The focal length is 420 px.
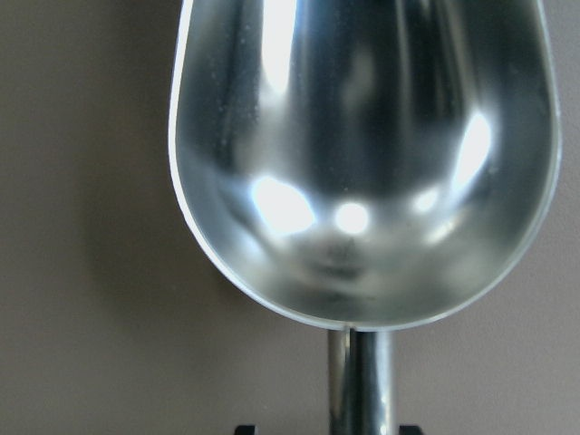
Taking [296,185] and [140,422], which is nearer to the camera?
[296,185]

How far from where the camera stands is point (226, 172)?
0.435 feet

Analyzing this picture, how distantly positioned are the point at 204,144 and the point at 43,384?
0.399ft

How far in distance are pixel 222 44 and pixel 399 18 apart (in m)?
0.057

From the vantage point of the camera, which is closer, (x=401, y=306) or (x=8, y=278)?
(x=401, y=306)

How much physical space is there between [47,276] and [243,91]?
0.103 meters

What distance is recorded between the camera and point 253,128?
0.441ft

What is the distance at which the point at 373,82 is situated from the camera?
137 mm

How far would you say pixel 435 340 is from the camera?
163 millimetres

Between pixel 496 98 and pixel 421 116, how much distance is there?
23mm

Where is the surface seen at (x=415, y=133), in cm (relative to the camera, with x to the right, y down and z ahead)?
(4.1, -2.7, 13.7)

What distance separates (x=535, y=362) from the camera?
0.165 m

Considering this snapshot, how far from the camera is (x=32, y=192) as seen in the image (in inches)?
6.00

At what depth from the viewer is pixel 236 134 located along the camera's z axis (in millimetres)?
133

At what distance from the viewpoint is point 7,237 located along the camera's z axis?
156 mm

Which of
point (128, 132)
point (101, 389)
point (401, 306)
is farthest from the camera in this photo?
point (101, 389)

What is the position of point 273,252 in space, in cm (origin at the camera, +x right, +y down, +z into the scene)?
(-0.6, 1.1, 13.2)

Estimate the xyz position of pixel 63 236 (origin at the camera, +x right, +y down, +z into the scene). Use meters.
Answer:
(-0.084, 0.007, 0.156)

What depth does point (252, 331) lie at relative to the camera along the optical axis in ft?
0.535

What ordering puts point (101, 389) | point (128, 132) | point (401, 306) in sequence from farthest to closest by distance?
point (101, 389)
point (128, 132)
point (401, 306)

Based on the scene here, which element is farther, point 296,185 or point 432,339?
point 432,339

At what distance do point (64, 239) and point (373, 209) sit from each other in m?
0.113

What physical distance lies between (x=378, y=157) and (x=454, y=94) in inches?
1.22
